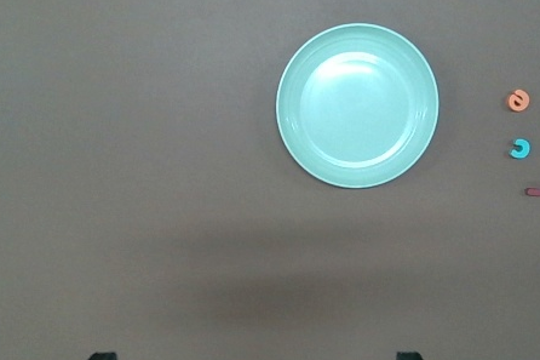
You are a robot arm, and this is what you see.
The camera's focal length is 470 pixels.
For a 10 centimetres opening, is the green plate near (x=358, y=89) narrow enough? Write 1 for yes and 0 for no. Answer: 0
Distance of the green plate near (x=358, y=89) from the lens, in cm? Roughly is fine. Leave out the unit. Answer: 58
